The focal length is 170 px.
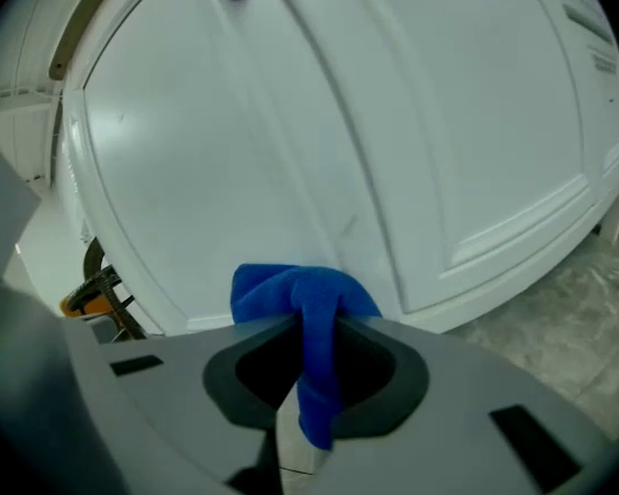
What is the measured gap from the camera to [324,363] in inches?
3.81

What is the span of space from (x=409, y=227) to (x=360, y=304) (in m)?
0.058

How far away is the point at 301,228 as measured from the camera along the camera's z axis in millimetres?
109

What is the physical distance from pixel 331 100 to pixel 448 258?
0.418ft

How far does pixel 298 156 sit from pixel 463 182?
0.102 metres

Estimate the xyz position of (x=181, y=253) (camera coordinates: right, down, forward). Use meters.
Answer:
(-0.119, 0.008, 0.140)

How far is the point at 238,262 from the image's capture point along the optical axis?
0.435ft

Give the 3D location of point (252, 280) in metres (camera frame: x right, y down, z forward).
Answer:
(-0.045, 0.026, 0.131)

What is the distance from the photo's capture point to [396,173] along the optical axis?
82 mm

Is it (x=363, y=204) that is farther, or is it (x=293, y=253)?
(x=293, y=253)

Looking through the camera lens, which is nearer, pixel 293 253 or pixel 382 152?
pixel 382 152

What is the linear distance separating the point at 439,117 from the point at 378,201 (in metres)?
0.061

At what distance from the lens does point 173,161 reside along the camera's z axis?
0.097 meters

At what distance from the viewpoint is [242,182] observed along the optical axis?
0.325ft

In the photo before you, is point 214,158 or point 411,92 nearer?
point 411,92

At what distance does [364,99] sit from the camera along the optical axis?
65 mm

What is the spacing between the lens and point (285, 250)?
0.393ft

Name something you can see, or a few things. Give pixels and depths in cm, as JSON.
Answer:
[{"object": "door", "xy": [329, 115], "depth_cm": 7.2}, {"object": "blue cloth", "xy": [303, 304], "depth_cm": 10.3}]
